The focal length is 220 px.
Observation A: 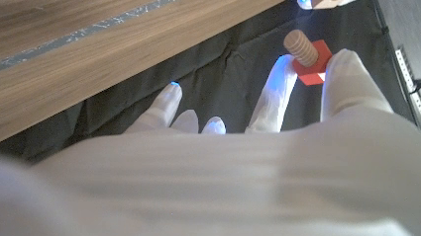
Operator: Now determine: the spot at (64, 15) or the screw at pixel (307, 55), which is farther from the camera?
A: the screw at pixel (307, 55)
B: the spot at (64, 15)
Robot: B
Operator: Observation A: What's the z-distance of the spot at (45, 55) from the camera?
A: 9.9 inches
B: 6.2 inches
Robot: A
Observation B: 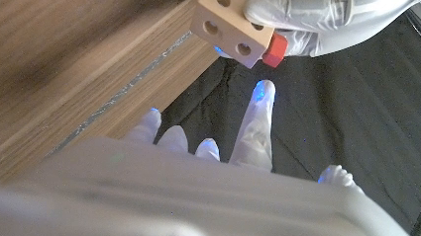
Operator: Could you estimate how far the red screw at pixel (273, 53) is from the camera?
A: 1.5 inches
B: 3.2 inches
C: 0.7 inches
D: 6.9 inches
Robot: D
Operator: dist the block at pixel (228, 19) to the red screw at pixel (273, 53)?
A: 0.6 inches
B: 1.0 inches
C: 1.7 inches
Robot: C
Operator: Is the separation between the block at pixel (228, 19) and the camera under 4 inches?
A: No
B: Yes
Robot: A
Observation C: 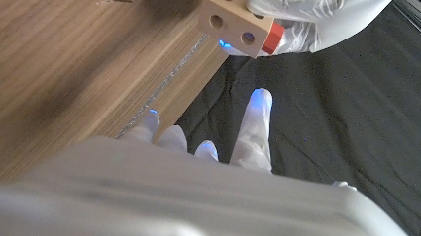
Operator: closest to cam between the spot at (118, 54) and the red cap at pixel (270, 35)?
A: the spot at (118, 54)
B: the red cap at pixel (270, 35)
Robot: B
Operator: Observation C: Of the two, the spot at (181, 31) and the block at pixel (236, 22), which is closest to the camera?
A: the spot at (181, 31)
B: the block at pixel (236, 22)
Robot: B
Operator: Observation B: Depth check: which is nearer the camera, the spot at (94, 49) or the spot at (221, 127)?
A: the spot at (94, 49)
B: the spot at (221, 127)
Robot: A
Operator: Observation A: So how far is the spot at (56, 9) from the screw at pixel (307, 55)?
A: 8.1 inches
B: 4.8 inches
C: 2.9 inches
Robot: A
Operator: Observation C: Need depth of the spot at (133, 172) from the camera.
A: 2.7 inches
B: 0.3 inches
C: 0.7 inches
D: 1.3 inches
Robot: A
